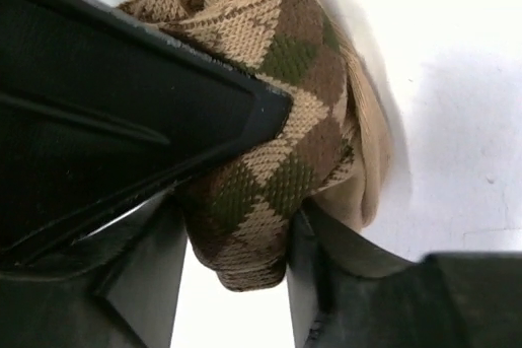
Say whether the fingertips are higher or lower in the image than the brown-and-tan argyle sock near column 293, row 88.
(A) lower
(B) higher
A

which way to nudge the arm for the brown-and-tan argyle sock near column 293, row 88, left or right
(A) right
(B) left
A

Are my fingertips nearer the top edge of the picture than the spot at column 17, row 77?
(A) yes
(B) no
B

